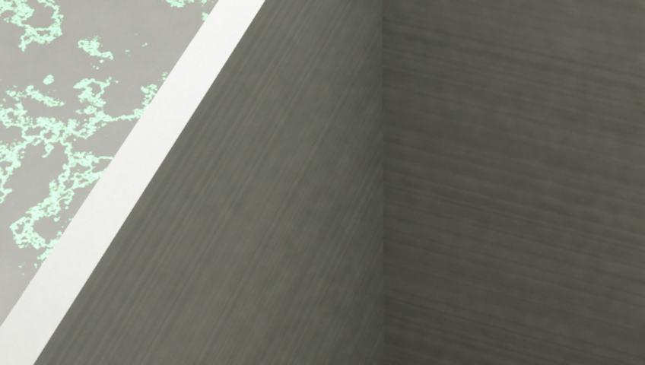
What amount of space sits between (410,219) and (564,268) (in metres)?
0.04

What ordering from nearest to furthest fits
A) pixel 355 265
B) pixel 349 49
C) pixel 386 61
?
pixel 349 49 < pixel 386 61 < pixel 355 265

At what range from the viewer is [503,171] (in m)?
0.39

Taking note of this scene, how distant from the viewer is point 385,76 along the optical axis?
1.249 ft

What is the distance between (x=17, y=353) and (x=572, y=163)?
190 millimetres

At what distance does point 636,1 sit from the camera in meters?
0.34

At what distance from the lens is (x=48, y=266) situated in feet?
0.78

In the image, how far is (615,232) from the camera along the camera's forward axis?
15.34 inches

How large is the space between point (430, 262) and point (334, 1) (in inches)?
4.82

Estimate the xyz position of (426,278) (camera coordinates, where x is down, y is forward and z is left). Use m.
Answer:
(0.028, 0.433, -0.030)

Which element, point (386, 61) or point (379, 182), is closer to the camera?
point (386, 61)

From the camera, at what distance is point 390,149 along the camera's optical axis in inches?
15.72

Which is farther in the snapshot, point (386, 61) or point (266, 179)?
point (386, 61)

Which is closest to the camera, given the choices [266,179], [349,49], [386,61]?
[266,179]

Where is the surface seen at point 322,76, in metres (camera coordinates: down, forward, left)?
(-0.024, 0.331, 0.000)

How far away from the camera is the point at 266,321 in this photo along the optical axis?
33.6 centimetres

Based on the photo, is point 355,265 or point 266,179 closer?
point 266,179

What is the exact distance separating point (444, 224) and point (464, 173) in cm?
2.3

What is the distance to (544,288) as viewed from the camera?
1.365 ft

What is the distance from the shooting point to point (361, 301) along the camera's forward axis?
42.0 cm

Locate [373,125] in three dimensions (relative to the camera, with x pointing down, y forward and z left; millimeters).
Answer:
(-15, 384, -13)
